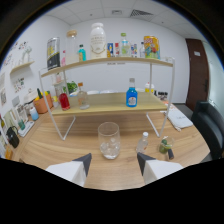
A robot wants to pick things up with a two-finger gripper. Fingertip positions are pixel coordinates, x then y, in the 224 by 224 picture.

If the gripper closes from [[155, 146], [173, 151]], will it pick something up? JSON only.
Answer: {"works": true}

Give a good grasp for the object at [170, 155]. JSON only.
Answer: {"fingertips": [[156, 148], [173, 150]]}

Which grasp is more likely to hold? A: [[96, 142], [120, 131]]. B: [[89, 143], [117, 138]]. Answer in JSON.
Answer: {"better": "A", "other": "finger_hits_object"}

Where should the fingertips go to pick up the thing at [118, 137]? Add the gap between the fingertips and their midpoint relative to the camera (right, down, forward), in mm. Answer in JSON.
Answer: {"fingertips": [[95, 137], [122, 134]], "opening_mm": 84, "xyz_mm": [-9, 72, 261]}

